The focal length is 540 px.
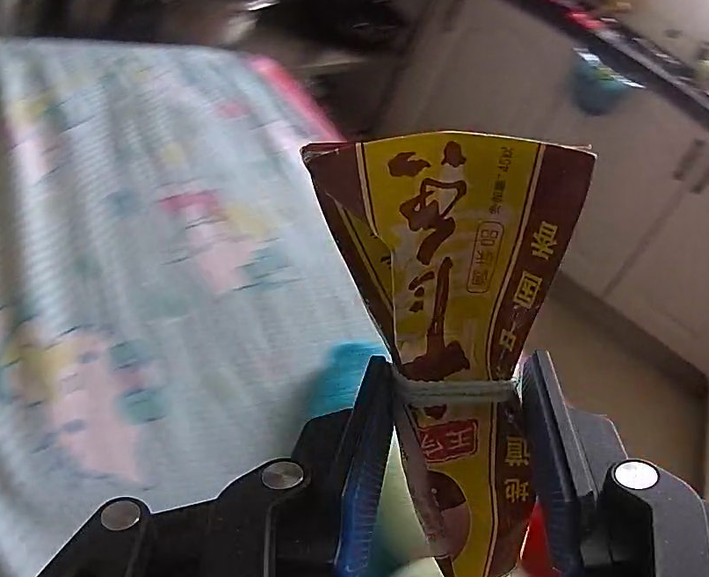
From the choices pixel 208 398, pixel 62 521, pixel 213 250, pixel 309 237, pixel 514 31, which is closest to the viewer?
pixel 62 521

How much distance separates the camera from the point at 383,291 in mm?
97

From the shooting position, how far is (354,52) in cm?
129.6

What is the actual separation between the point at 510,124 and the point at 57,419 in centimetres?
139.5

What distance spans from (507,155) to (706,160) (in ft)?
4.544

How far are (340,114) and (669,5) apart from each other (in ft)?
3.950

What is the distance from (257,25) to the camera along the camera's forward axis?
3.884 feet

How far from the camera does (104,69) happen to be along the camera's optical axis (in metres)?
0.504

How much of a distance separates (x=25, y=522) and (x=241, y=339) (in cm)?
17.6

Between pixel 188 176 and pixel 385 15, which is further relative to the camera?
pixel 385 15

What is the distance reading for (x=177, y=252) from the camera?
0.367 metres

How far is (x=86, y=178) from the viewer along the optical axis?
1.256ft

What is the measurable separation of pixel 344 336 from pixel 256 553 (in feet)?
0.989

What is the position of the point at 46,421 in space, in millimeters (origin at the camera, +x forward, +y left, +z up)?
(247, 165, -71)

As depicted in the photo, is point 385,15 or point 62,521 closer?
point 62,521

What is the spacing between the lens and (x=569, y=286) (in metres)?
1.514

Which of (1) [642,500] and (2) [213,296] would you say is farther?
(2) [213,296]

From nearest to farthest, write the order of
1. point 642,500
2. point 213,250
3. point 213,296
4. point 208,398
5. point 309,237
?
point 642,500 → point 208,398 → point 213,296 → point 213,250 → point 309,237

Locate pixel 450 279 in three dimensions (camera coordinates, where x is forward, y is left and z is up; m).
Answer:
(0.094, -0.017, 0.002)

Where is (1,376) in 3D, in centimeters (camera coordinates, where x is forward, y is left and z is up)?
(25.2, 19.9, -5.1)

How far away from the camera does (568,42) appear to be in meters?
1.216

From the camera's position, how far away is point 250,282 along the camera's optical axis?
0.370 meters

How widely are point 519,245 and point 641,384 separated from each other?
1543 mm
